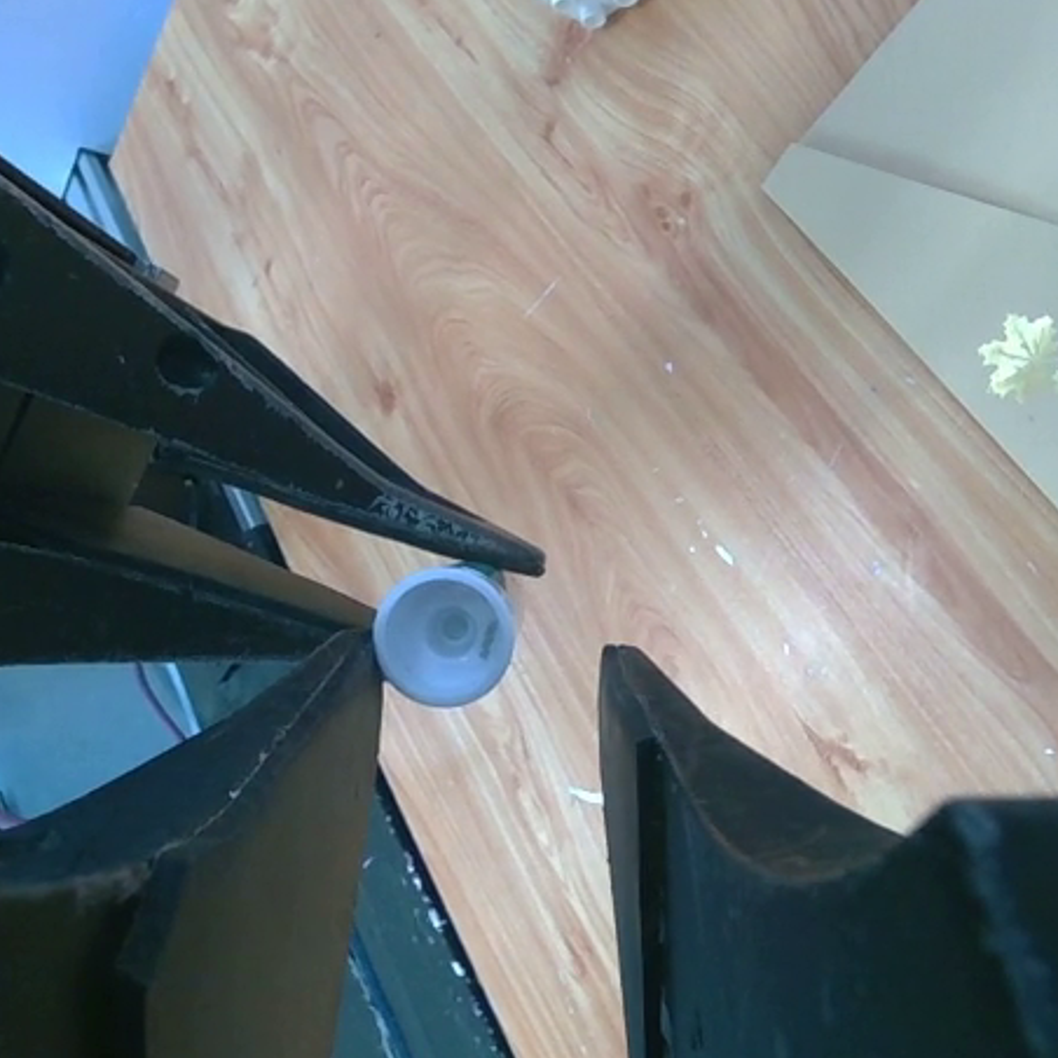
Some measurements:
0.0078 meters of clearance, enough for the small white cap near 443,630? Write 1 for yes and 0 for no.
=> 0
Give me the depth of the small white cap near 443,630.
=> 139 millimeters, roughly.
